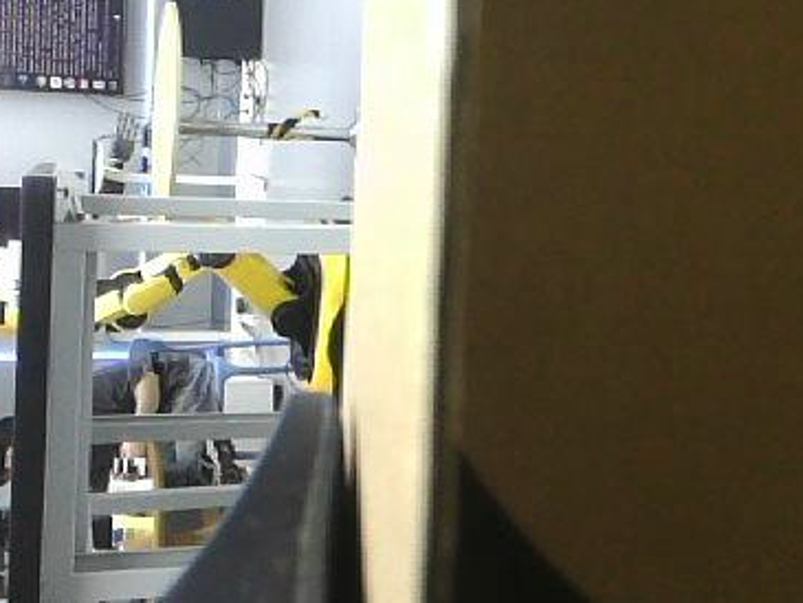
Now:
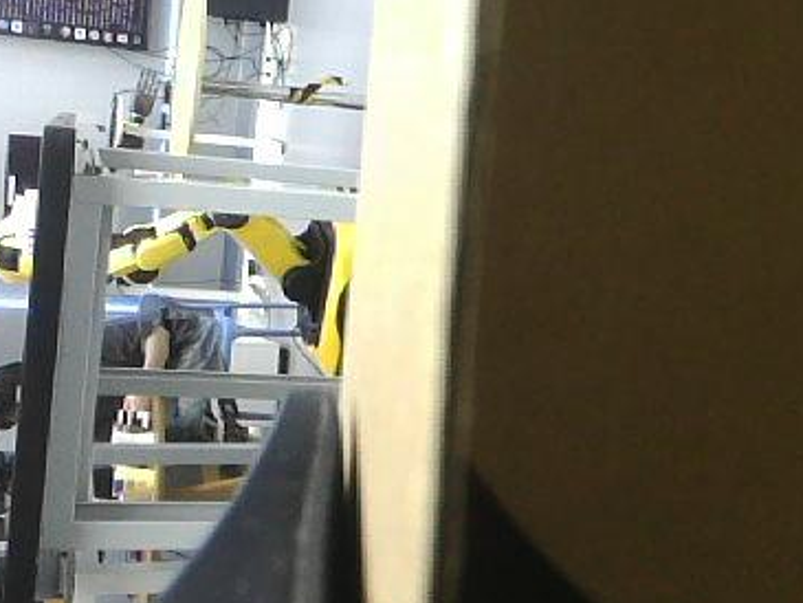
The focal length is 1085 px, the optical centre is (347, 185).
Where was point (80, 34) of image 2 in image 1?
[56, 83]
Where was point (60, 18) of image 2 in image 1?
[35, 68]
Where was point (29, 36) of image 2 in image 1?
[5, 88]
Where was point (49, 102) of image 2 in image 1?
[28, 153]
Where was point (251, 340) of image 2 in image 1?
[244, 378]
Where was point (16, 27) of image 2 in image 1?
out of view
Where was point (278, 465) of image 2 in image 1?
on the gripper
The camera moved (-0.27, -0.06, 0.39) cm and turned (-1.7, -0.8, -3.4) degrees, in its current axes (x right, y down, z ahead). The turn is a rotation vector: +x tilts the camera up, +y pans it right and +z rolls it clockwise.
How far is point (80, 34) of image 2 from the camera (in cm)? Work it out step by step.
In image 1: (56, 83)
Lens distortion: small
Corrected for the turn = (56, 83) rotated by (1.7, 0.8, 3.4) degrees = (79, 34)
Disparity in x = 79 - 80 = -1 px, too small to triangulate
Depth ≈ 439.2 cm
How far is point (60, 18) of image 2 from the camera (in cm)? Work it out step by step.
In image 1: (35, 68)
Lens distortion: small
Corrected for the turn = (35, 68) rotated by (1.7, 0.8, 3.4) degrees = (59, 18)
Disparity in x = 59 - 60 = -1 px, too small to triangulate
Depth ≈ 437.0 cm
